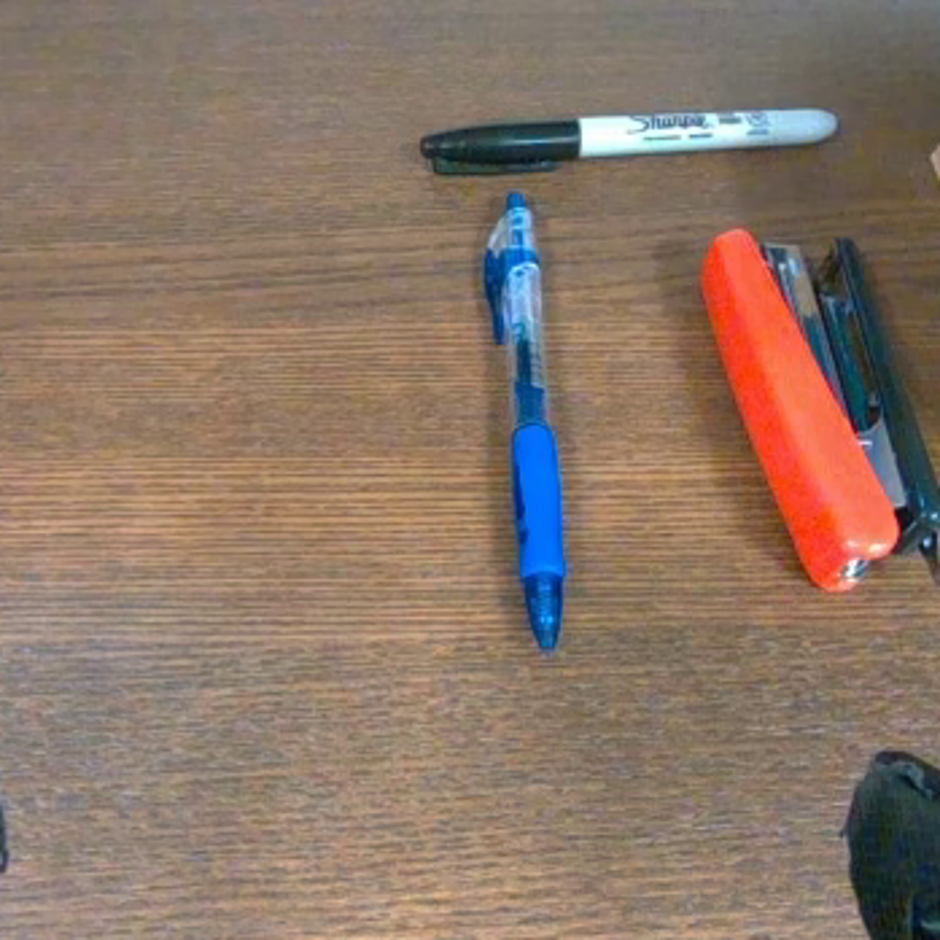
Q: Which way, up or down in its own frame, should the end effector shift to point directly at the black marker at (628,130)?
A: In the end effector's frame, pointing straight at the black marker at (628,130) requires the gripper to move up.
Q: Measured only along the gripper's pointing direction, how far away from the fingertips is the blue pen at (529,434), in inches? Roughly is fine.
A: The approach-axis offset between the TCP and the blue pen at (529,434) is 5 inches.
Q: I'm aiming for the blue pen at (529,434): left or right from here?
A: In this image, the blue pen at (529,434) sits on the gripper's right.
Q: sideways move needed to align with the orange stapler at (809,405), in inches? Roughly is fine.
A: Laterally, the orange stapler at (809,405) lies away from the gripper tips by 4 inches right.
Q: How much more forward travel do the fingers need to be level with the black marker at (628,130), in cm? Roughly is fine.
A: Projected onto the approach axis, the distance from the fingertips to the black marker at (628,130) comes to 23 centimeters.
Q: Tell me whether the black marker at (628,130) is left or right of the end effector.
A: The black marker at (628,130) lies to the gripper's right.
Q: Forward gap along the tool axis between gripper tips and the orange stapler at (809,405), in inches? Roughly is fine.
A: Depth-wise, along the approach, the orange stapler at (809,405) lies in front of the fingers by 5 inches.
